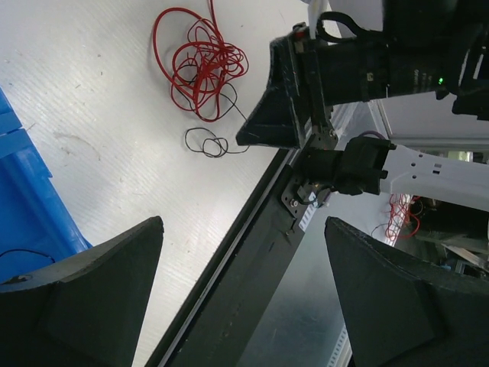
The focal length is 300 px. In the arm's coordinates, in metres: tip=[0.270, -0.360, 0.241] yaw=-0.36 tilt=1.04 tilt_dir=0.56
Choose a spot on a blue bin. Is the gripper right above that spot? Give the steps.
Blue bin: at (40, 233)
Going straight down, the gripper lands at: (88, 185)
Error right in the picture ≈ -0.045 m
Error up in the picture ≈ -0.039 m
Picture right, in the arm's axes = (cos(yaw), sin(yaw)) = (cos(-0.36), sin(-0.36)) = (0.936, -0.352)
Picture up, in the arm's axes = (-sin(yaw), cos(yaw)) = (0.352, 0.936)
Move = error right × picture right + error up × picture up = -0.045 × (0.936, -0.352) + (-0.039) × (0.352, 0.936) = (-0.056, -0.021) m
New position = tip + move = (0.270, -0.360) + (-0.056, -0.021) = (0.214, -0.381) m
Distance to move = √((-0.056)² + (-0.021)²) = 0.060 m
Lined up (within 0.02 m)? 0.060 ≥ 0.02, so no
